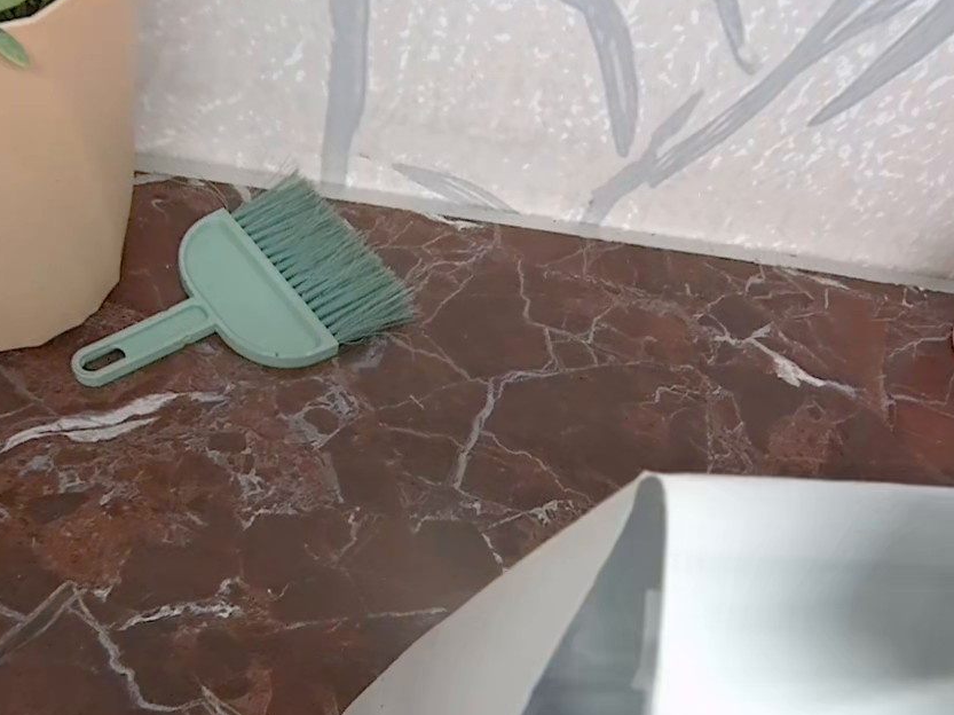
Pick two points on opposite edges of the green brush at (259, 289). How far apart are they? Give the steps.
Physical size: about 19.0 cm
Opposite edges: (75, 376), (363, 241)
Size in pixels = sqrt((363 - 75)^2 + (376 - 241)^2) = 318 px
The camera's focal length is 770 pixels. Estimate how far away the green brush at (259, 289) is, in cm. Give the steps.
Depth = focal length * physical size / size in pixels = 770 * 19.0 / 318 = 46.0 cm
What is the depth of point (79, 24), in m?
0.300
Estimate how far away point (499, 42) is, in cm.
50.0
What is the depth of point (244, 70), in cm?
50.0
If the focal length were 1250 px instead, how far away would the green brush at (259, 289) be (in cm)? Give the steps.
Depth = focal length * physical size / size in pixels = 1250 * 19.0 / 318 = 74.7 cm
